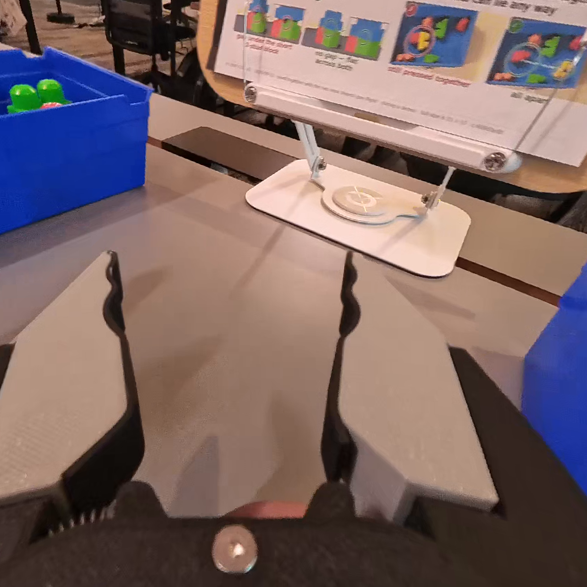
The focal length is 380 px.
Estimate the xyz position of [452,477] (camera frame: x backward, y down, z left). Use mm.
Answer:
(-68, 30, -25)

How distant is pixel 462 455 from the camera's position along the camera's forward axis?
0.07 m

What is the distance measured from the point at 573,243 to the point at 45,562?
1.801ft

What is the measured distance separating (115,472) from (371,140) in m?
0.30

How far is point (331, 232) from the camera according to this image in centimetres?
40.1

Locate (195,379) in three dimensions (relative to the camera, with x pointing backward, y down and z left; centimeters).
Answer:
(-24.2, 5.6, 6.6)

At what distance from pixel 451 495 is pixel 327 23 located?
32.4 cm

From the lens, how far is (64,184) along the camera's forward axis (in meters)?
0.33

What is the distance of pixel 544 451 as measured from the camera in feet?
0.24

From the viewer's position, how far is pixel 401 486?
65mm

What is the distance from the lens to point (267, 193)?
439 millimetres

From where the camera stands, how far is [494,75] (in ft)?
0.88

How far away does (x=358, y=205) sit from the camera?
17.19 inches

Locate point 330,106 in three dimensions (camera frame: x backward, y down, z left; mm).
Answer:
(-309, -149, -26)

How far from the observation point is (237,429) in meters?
0.22

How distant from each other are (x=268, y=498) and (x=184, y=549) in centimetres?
16.7
